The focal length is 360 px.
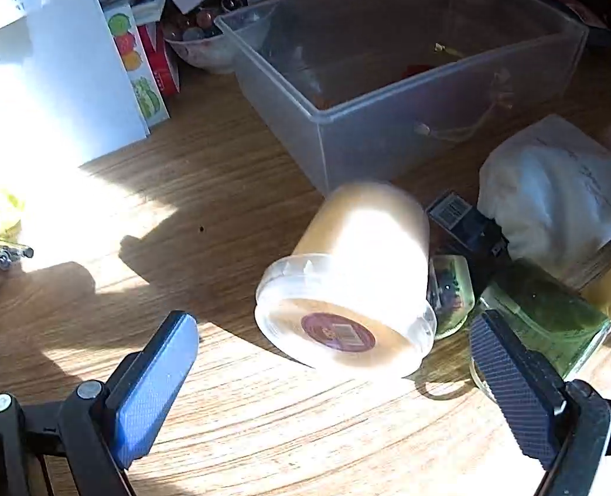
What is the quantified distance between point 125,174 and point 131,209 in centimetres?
3.7

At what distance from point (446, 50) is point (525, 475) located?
31.8 centimetres

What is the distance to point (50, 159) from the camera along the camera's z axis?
0.227m

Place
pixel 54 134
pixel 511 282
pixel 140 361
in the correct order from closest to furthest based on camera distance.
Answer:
pixel 140 361
pixel 511 282
pixel 54 134

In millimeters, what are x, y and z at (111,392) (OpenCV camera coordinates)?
(-46, 35, 71)

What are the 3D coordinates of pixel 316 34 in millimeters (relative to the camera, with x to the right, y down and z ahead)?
(6, -171, 252)

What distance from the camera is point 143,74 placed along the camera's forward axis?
22.2 cm

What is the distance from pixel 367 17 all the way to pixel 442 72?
148mm

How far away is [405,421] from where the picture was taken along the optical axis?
0.427 feet

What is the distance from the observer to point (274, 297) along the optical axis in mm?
113

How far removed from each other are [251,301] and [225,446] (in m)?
0.069

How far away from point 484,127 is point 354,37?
0.137 meters

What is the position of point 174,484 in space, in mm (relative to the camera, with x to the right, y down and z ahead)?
(-58, 102, 123)

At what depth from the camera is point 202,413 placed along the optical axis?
5.52 inches

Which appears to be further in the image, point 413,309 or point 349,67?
point 349,67

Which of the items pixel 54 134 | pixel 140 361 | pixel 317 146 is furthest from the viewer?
pixel 54 134

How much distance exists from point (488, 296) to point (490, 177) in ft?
0.205

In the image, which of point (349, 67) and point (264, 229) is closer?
point (264, 229)

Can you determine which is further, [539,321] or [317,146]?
[317,146]

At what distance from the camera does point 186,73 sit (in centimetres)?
29.0

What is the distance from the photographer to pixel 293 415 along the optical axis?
5.40 inches

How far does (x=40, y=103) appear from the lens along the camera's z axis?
188 millimetres

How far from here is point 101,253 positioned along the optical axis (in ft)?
0.630
